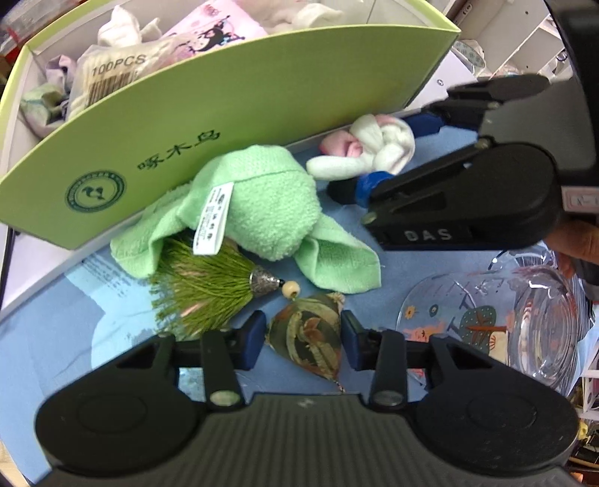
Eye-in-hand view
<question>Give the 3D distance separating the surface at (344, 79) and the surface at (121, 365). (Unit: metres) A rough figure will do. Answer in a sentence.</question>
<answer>The surface at (344, 79) and the surface at (121, 365) sit about 0.16 m from each other.</answer>
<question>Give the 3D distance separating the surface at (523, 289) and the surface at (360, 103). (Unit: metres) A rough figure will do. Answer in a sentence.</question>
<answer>The surface at (523, 289) and the surface at (360, 103) sit about 0.14 m from each other.</answer>
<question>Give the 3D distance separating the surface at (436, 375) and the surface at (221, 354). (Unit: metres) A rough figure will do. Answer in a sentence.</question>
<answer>The surface at (436, 375) and the surface at (221, 354) sit about 0.07 m from each other.</answer>
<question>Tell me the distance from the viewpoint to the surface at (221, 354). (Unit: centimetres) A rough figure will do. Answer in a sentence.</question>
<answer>Seen from the camera, the surface at (221, 354) lies at a depth of 8 cm.</answer>
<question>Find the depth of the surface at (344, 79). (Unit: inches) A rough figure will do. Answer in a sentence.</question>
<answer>The surface at (344, 79) has a depth from the camera of 5 in.</answer>
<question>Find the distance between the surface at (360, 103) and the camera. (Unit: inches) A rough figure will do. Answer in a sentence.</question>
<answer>The estimated depth of the surface at (360, 103) from the camera is 6 in.</answer>
